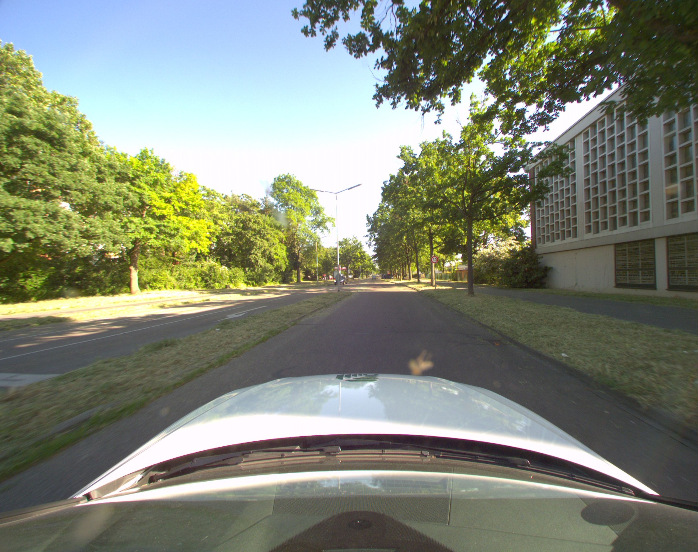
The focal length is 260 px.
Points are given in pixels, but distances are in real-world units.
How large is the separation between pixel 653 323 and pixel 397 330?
618 centimetres

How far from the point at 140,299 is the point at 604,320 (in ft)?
86.3

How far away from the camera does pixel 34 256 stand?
17209 mm

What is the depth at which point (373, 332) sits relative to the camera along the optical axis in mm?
6875

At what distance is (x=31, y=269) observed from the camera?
19.7 m

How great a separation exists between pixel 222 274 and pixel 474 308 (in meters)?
34.0

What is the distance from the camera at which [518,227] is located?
3617 cm

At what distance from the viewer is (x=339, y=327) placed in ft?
24.8

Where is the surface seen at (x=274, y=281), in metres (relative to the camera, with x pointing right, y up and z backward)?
(-14.99, -1.35, -48.90)

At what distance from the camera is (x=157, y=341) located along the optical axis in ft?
20.9

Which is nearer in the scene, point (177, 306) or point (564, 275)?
point (177, 306)

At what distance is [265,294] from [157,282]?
544 inches

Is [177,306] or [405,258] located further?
[405,258]

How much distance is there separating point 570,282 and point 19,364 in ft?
79.6

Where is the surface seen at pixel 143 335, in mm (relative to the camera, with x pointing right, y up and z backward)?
(-6025, -1735, -7485)

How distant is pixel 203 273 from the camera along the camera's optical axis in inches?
1364

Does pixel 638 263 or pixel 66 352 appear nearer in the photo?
pixel 66 352

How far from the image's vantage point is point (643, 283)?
40.9ft

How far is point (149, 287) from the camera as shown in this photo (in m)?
29.0

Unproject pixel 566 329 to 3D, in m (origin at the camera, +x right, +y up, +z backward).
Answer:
(4.63, -1.18, -5.69)

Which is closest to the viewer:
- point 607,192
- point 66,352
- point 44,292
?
point 66,352

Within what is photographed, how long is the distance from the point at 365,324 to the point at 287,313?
3201 millimetres

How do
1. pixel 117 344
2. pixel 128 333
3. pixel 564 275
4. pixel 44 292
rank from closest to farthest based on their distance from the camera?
pixel 117 344
pixel 128 333
pixel 564 275
pixel 44 292
